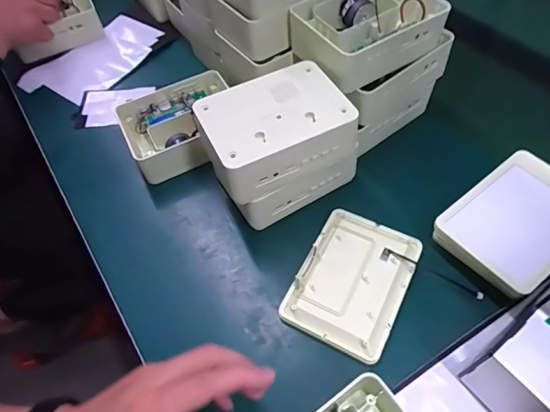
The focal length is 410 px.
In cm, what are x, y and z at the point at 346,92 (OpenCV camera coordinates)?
(7.5, -11.8, 42.4)

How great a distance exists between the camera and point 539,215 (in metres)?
0.386

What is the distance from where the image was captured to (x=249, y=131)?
1.237 feet

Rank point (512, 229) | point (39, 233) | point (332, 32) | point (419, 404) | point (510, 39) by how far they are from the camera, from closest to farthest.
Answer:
point (419, 404) < point (512, 229) < point (332, 32) < point (39, 233) < point (510, 39)

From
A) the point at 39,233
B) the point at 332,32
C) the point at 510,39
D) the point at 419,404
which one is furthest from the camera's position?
the point at 510,39

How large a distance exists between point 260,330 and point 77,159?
352 millimetres

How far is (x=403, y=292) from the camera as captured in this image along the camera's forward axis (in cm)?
38.6

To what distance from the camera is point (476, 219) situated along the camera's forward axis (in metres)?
0.393

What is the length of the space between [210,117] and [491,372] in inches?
13.27

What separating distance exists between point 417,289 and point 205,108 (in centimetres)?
27.2

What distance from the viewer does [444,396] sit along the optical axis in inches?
13.47

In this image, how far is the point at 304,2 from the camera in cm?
43.4

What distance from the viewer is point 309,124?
37.9 cm

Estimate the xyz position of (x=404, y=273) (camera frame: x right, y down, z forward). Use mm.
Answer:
(125, 66, 392)

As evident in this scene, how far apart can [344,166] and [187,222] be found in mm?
184

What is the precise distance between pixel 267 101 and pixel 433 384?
29.7 centimetres

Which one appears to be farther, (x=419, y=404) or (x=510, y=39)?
(x=510, y=39)

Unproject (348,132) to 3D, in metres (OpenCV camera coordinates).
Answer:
(0.070, -0.070, 0.390)

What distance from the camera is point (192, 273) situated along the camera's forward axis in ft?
1.403

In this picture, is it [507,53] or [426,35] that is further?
[507,53]

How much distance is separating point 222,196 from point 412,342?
252 millimetres

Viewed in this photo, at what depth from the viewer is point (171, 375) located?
0.933 ft

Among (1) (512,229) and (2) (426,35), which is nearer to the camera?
(1) (512,229)
